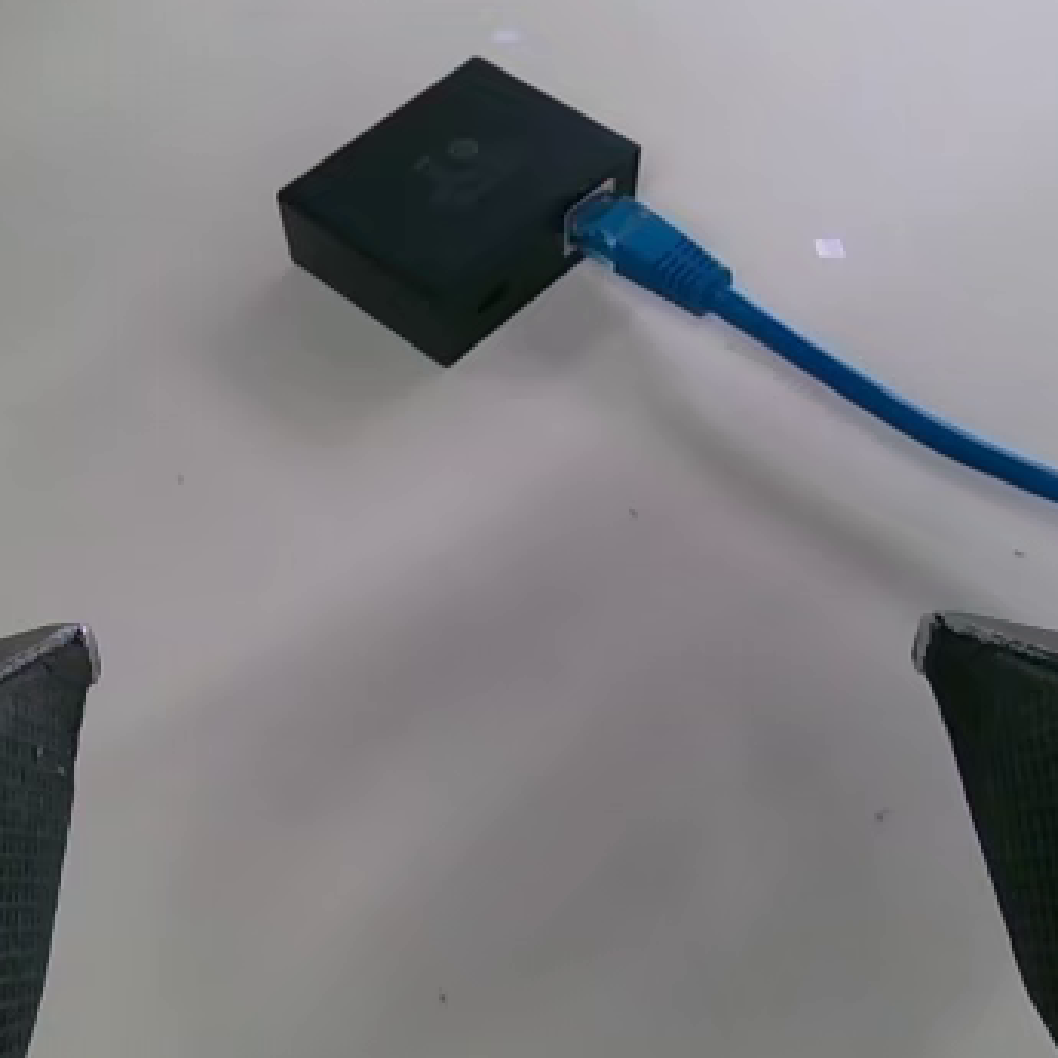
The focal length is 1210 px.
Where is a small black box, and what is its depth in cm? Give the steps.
Pixel: (433, 219)
Endpoints: (343, 296), (572, 111)
Apparent size = sqrt((572 - 343)**2 + (296 - 111)**2) = 294 px
True size ~ 5.4 cm
Distance = focal length * true size / apparent size = 1210 * 5.4 / 294 = 22.2 cm
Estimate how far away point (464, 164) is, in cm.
21.5
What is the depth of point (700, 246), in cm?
20.5
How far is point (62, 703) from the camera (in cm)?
9.4
